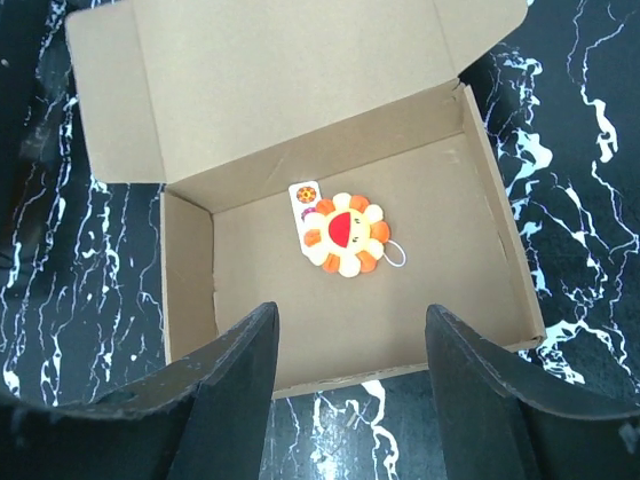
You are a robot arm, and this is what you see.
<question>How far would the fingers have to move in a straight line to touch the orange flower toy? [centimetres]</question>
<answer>20.8 cm</answer>
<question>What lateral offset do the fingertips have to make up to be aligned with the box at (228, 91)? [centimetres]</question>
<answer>Left 10.1 cm</answer>
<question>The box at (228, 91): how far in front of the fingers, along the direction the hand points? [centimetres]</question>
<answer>25.4 cm</answer>
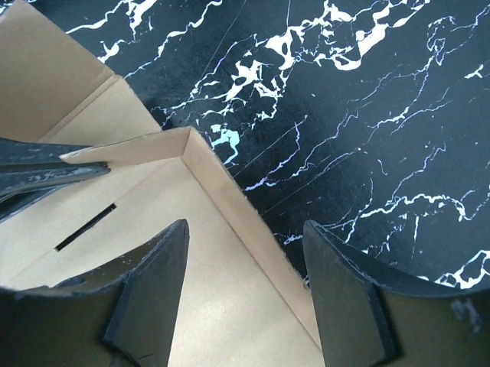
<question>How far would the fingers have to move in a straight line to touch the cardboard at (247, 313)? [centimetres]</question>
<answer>9.6 cm</answer>
